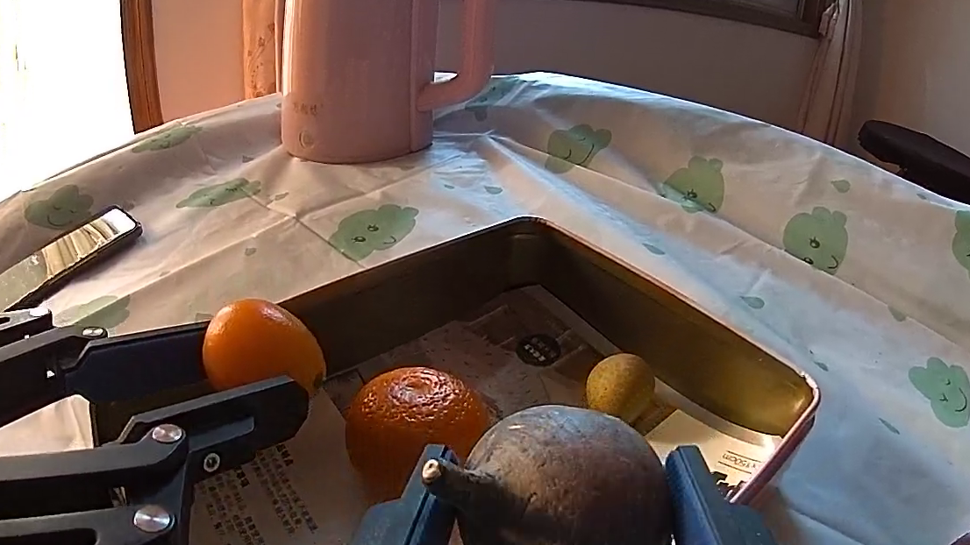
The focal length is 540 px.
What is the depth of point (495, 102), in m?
0.43
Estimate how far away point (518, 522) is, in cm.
9.5
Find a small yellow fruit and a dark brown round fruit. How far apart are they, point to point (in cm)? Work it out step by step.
Small yellow fruit: pixel (622, 380), depth ≈ 18.9 cm
Dark brown round fruit: pixel (559, 495), depth ≈ 9.5 cm
Difference across the image ≈ 2.5 cm
Depth difference = 18.9 - 9.5 = 9.4 cm
Straight-line distance = sqrt(difference across the image^2 + depth difference^2) = sqrt(2.5^2 + 9.4^2) = 9.7 cm
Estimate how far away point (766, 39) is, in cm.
167.1
